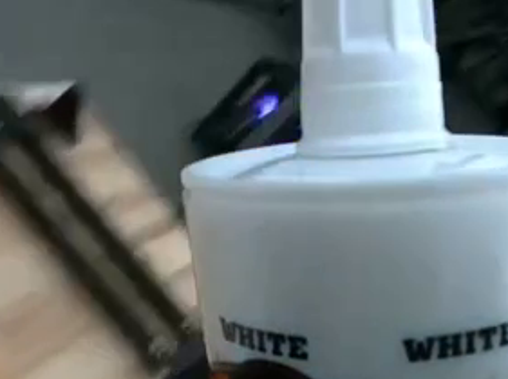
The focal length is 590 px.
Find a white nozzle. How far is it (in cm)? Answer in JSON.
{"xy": [371, 82], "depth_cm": 6.9}
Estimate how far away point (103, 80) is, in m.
2.387
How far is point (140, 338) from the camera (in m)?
0.551
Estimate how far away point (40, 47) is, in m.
2.219
